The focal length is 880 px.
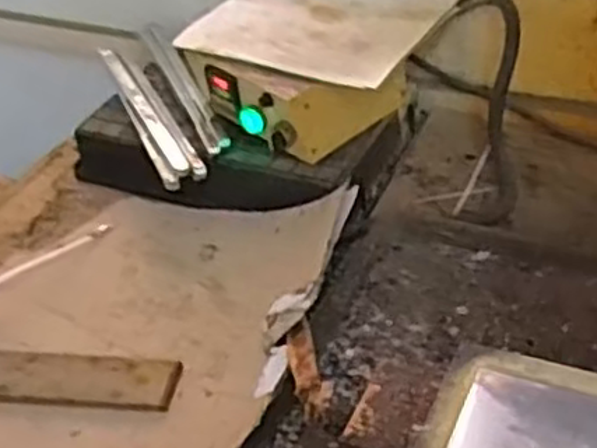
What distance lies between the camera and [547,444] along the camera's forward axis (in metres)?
0.59

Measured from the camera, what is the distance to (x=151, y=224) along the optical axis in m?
1.00

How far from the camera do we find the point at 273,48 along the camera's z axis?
3.069 feet

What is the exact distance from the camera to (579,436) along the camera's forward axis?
1.952 feet

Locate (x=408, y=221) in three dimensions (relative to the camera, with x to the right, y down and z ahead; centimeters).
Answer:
(11.6, -0.2, 92.5)

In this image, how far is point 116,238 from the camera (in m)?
0.99

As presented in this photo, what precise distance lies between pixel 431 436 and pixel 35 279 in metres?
0.52

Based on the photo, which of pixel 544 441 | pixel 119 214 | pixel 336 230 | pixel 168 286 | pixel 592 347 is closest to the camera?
pixel 544 441

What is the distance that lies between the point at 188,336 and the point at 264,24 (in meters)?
0.36

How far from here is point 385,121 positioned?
985 millimetres

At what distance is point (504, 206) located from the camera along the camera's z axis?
3.067ft

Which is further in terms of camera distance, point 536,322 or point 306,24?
point 306,24

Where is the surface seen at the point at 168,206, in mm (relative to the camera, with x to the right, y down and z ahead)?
(-146, -19, 1018)

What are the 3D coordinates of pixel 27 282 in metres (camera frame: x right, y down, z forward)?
(-0.285, 0.062, 0.956)

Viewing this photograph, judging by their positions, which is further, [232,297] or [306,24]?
[306,24]

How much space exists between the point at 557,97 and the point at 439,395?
0.51m

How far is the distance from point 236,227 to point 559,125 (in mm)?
383

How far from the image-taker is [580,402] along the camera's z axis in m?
0.61

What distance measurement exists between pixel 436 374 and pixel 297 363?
0.438 ft

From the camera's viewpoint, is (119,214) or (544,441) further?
(119,214)

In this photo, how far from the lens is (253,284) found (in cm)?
90.2

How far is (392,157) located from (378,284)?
0.727 ft

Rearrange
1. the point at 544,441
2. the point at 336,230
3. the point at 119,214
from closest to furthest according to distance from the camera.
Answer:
the point at 544,441, the point at 336,230, the point at 119,214
